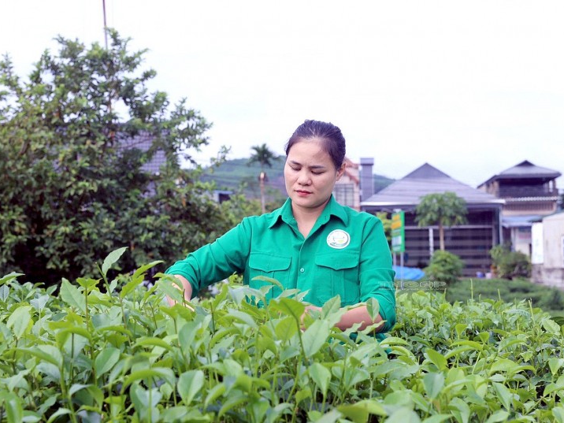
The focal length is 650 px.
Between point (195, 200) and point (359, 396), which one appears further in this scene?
point (195, 200)

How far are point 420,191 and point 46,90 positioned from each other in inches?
1526

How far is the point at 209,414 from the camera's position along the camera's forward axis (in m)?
0.71

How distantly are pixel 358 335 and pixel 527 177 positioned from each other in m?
42.9

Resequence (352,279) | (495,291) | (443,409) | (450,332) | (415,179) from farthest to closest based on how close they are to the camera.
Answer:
1. (415,179)
2. (495,291)
3. (352,279)
4. (450,332)
5. (443,409)

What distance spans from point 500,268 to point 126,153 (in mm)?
28397

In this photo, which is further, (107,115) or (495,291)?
(495,291)

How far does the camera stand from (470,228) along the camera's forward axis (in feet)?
132

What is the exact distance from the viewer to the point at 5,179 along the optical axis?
16.7 feet

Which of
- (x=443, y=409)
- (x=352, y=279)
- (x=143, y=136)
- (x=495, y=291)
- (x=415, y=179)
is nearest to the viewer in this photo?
(x=443, y=409)

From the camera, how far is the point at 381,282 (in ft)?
5.83

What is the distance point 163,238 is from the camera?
5.36m

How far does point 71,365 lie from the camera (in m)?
0.82

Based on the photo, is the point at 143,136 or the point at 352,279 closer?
the point at 352,279

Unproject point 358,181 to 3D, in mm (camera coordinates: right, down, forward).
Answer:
(5010, -1953, 42460)

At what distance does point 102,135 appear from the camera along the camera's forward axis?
547 centimetres

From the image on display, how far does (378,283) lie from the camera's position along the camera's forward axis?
69.9 inches

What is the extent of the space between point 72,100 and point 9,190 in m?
0.96

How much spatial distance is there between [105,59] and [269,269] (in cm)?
431

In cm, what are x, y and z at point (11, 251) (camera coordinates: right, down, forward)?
(-210, 31, 503)

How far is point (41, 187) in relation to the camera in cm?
515

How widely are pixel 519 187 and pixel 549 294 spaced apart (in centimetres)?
2997

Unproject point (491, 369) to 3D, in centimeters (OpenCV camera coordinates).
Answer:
(33, 25, 103)
